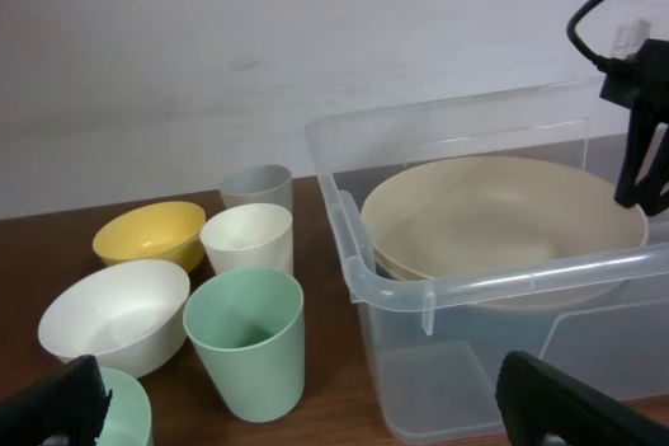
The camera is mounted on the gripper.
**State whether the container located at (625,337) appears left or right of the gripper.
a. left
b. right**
b

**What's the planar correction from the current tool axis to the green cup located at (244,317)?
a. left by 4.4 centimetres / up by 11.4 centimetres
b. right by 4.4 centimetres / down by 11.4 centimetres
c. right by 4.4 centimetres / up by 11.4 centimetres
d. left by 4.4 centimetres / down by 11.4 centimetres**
d

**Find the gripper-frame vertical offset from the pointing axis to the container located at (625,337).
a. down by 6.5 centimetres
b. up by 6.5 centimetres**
a

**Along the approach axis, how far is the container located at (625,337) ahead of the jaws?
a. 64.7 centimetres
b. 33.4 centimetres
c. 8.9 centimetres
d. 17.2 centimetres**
c

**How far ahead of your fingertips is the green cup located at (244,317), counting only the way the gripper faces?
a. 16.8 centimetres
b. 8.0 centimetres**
a

